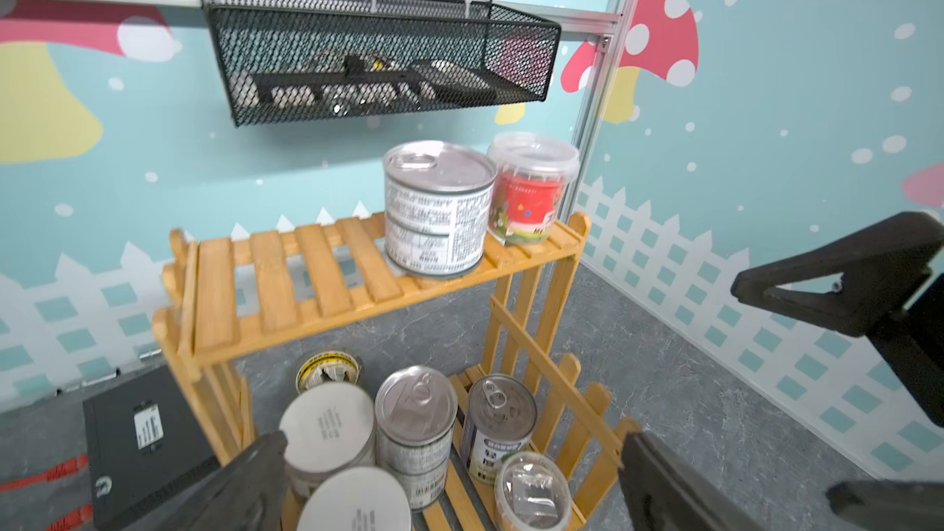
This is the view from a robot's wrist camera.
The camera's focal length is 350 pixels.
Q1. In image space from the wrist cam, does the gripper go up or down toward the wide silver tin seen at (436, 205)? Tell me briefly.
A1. Needs to go up.

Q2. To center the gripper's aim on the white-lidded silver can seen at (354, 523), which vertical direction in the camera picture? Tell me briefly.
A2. It's down.

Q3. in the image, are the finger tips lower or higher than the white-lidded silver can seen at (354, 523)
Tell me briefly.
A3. In the image, the finger tips appear higher than the white-lidded silver can seen at (354, 523).

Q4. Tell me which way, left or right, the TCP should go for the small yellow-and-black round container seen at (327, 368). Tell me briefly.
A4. The small yellow-and-black round container seen at (327, 368)? left.

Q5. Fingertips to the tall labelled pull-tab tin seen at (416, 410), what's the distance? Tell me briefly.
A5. I estimate 236 millimeters.

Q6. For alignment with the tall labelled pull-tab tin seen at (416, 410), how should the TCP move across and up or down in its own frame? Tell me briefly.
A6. Go 30 millimeters left and 169 millimeters down.

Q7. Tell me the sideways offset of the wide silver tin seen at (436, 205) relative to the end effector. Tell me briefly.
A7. Estimate: 7 millimeters left.

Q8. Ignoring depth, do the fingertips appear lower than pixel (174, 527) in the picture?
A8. No.

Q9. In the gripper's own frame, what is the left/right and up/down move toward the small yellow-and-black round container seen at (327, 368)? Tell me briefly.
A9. It's 172 millimeters left and 263 millimeters down.

